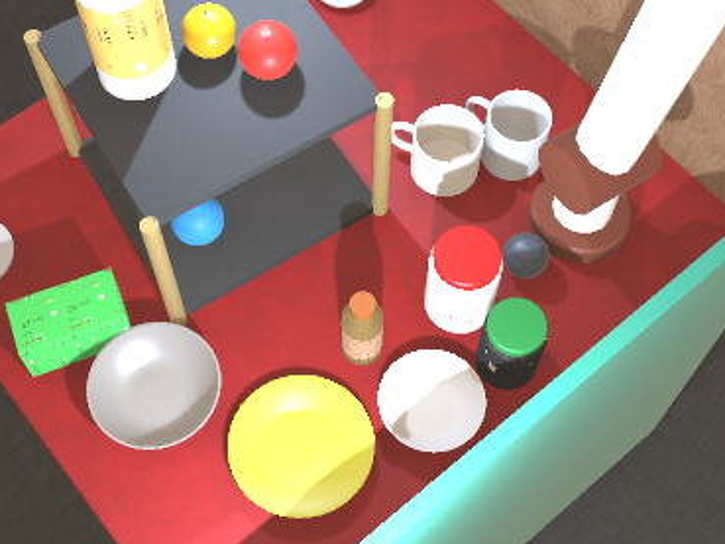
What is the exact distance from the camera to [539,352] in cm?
133.6

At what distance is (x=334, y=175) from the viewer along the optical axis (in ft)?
5.02

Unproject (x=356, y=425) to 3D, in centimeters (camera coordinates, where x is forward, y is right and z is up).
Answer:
(138.6, -0.7, -17.7)

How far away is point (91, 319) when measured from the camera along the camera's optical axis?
1373 millimetres

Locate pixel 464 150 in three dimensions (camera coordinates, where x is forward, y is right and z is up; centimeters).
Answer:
(156.1, 13.5, 16.1)

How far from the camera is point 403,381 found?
1.42m

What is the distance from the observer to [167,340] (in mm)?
1420

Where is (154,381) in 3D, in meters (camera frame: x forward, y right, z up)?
(1.416, -0.249, -0.131)

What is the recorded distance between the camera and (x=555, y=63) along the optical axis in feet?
5.34

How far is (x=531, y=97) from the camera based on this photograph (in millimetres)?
1501

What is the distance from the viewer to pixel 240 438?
1.38 metres

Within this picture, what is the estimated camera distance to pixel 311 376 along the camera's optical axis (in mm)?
1405
